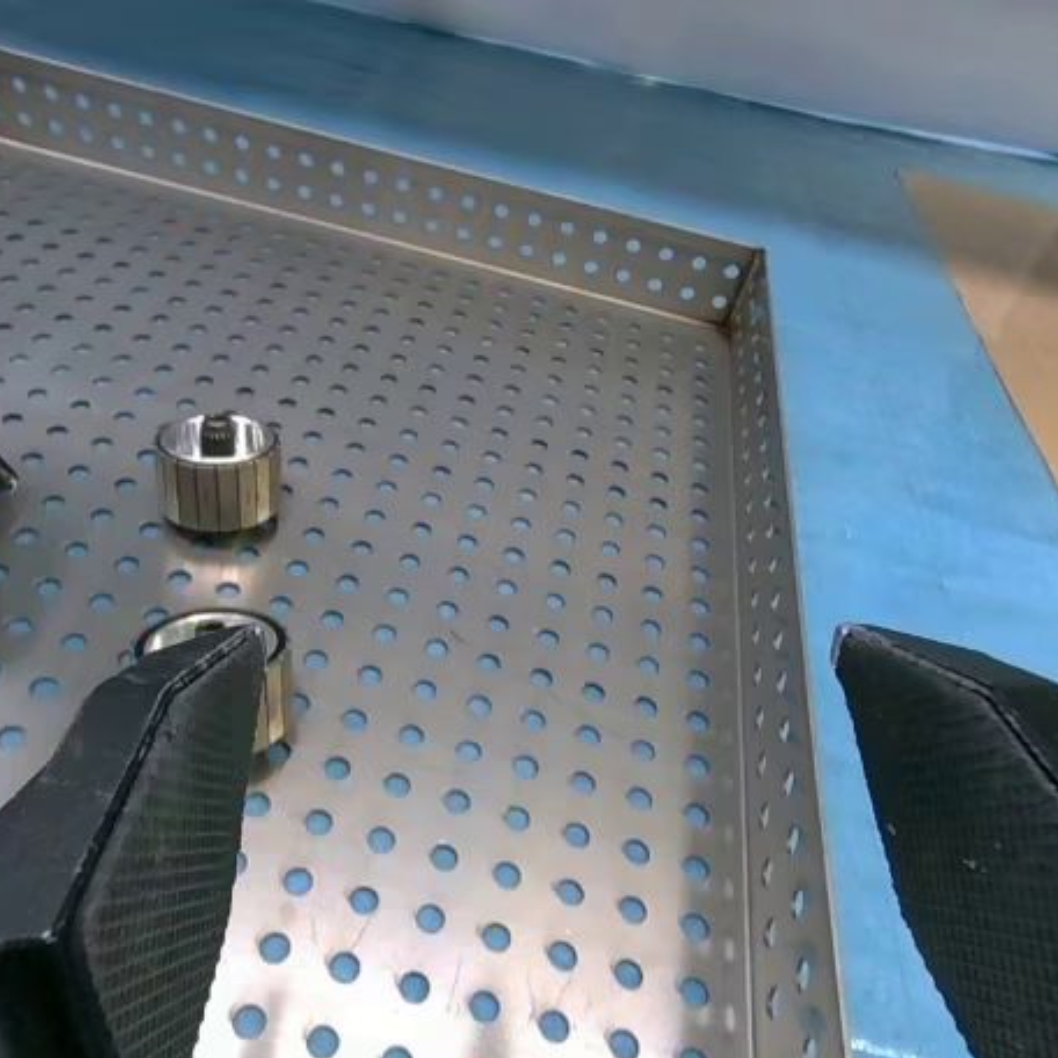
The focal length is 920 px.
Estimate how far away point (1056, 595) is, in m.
0.318
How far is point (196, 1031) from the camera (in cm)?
7.7
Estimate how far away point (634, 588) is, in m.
0.288
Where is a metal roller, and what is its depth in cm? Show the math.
Pixel: (214, 458)
Endpoints: (158, 473), (279, 473)
Span in pixels = 279 - 158 = 121 px
Real span ≈ 3.3 cm
Distance from the camera = focal length * real span / span in pixels = 920 * 3.3 / 121 = 25.1 cm
